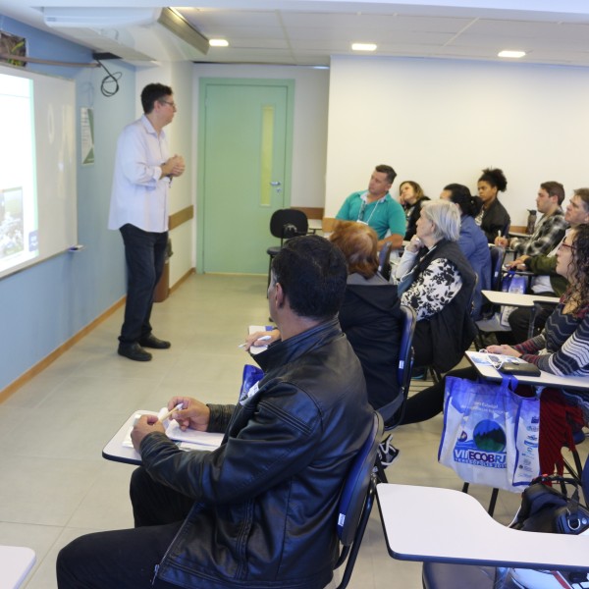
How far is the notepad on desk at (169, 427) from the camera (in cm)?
188.9
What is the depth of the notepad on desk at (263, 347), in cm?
306.1
